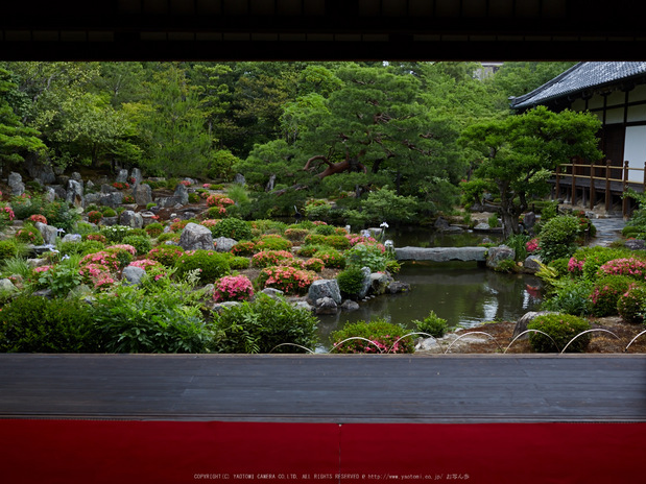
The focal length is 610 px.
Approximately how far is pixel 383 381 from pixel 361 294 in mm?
7277

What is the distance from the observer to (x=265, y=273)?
440 inches

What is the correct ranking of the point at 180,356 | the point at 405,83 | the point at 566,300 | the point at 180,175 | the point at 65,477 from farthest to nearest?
the point at 180,175
the point at 405,83
the point at 566,300
the point at 180,356
the point at 65,477

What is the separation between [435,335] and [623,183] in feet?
32.7

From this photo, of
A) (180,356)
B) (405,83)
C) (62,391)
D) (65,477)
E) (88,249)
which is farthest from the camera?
(405,83)

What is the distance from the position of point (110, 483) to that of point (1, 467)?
58 cm

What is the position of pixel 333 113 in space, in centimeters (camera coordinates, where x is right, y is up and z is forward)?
(32, 391, 1839)

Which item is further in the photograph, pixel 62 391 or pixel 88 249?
pixel 88 249

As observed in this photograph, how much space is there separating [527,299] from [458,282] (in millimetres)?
1958

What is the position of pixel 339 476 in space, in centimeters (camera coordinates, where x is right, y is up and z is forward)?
(8, -112, 290)

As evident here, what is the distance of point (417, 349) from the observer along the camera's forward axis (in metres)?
7.43

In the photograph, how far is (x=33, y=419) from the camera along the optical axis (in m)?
3.55

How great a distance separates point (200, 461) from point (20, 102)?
21214mm

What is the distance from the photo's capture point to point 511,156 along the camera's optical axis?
48.1ft

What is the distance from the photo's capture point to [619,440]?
3.24m

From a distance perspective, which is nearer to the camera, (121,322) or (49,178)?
(121,322)

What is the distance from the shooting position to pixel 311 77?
967 inches

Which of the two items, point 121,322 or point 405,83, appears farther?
point 405,83

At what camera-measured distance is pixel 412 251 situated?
14.9 meters

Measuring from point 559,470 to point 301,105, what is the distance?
73.9ft

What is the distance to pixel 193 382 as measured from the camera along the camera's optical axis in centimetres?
420

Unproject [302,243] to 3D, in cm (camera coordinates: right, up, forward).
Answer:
(-52, -4, 1521)

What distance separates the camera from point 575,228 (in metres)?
12.8
